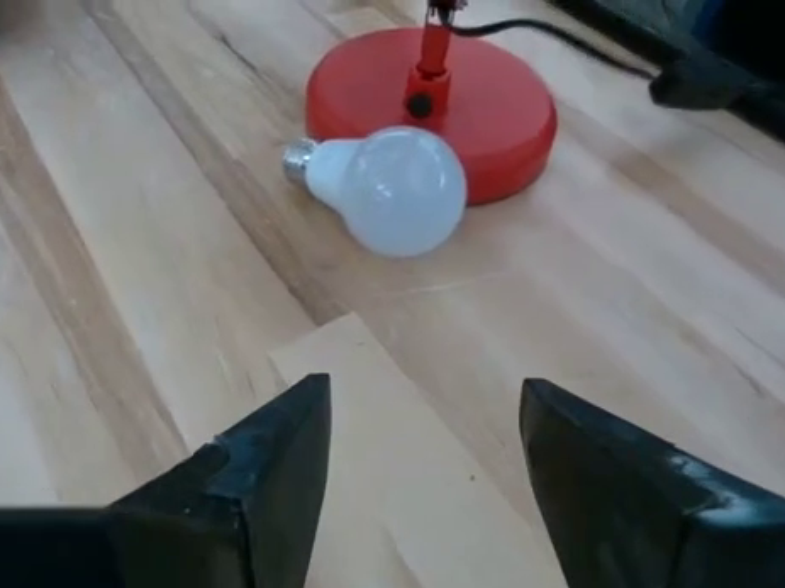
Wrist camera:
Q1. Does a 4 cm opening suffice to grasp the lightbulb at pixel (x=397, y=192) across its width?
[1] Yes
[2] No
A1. [2] No

